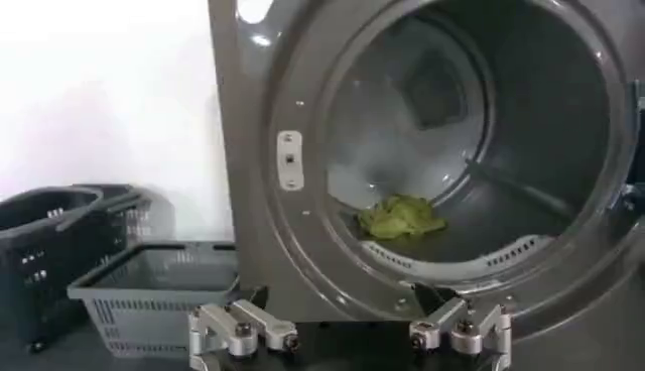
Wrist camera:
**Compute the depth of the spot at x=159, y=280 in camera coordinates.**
0.578m

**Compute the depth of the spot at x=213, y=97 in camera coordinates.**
0.568m

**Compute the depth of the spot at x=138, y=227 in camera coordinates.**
0.651m

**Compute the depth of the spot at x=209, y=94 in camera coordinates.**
0.566m

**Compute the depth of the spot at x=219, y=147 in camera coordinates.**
0.598m

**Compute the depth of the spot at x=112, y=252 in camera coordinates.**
0.563m

